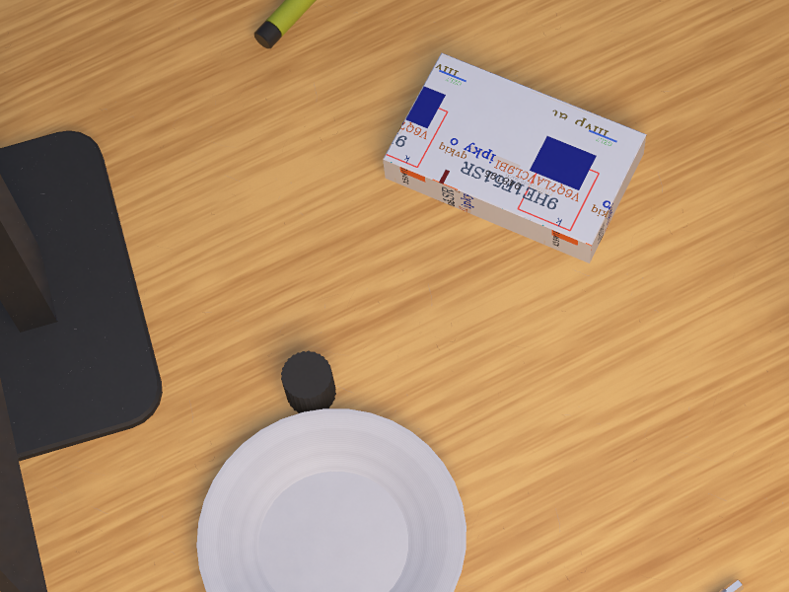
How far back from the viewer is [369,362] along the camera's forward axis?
47.63 inches

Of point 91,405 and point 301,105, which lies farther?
point 301,105

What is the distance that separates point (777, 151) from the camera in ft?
4.113

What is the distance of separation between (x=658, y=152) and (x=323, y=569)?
35.7 cm

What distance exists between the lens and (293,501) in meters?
1.171

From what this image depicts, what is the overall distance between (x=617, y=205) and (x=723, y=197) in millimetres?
70

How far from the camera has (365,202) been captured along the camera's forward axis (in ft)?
4.118

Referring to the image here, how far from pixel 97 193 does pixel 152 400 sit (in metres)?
0.153

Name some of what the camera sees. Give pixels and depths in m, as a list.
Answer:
- cap (308, 382): 1.172 m

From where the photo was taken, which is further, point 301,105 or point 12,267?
point 301,105

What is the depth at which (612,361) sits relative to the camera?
1201mm

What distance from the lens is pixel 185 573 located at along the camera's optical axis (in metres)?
1.161

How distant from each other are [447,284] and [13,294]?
27.7 centimetres

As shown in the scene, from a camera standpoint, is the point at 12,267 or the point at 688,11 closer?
the point at 12,267

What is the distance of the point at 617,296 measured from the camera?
1219 mm

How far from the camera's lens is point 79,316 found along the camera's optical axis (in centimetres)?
122.3

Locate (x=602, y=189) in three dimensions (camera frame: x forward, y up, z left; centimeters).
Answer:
(121.7, 6.8, -13.4)

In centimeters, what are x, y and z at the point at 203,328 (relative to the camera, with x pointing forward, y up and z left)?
(122.6, -2.1, 12.4)
